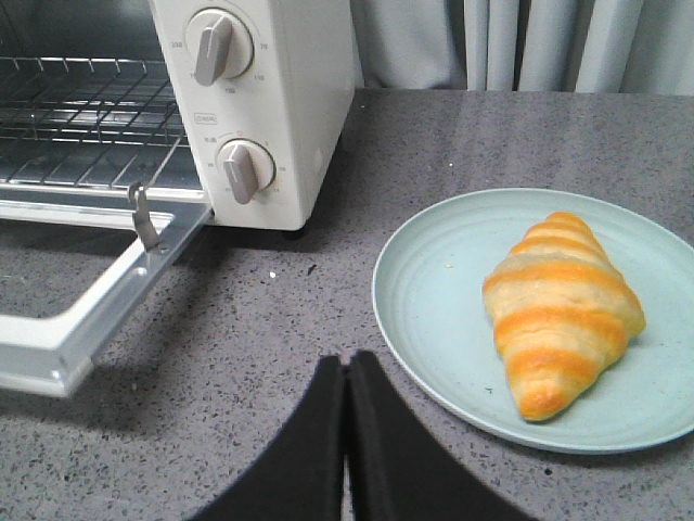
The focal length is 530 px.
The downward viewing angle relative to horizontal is 42°.
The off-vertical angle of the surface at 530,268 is 65°.
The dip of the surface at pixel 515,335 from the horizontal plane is 47°.
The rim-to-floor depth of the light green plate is 22mm.
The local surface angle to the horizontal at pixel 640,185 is 0°.
